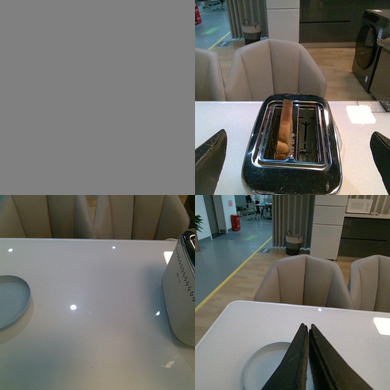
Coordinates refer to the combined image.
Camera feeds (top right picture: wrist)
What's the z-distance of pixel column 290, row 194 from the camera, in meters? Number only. 0.23
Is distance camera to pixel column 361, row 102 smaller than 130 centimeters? yes
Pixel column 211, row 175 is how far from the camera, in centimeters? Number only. 8
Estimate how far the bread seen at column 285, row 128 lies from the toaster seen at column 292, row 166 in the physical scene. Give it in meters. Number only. 0.06
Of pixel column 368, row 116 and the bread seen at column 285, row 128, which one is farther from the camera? pixel column 368, row 116
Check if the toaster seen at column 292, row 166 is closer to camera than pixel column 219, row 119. yes
